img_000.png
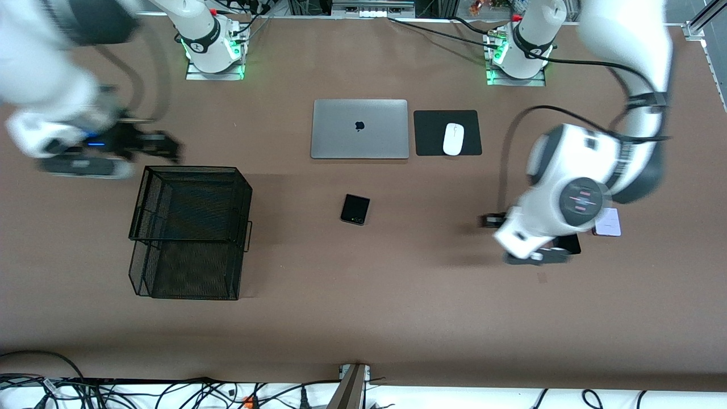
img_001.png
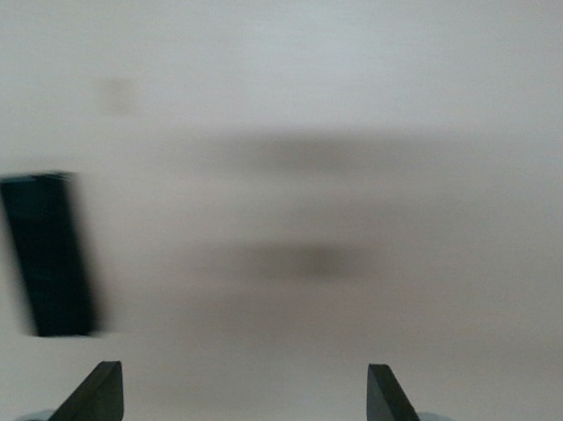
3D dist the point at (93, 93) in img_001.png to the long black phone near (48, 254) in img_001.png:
153 millimeters
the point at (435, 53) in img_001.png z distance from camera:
309 millimeters
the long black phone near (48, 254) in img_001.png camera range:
371 millimeters
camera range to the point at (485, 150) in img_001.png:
326 millimeters
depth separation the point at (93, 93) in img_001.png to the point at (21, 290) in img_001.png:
54 millimeters
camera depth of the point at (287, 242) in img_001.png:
358 millimeters
